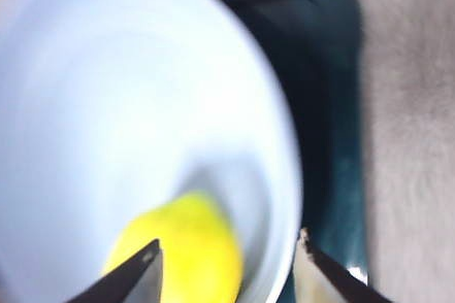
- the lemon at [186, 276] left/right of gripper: Left
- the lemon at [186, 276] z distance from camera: 0.172 meters
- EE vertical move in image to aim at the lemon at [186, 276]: Down
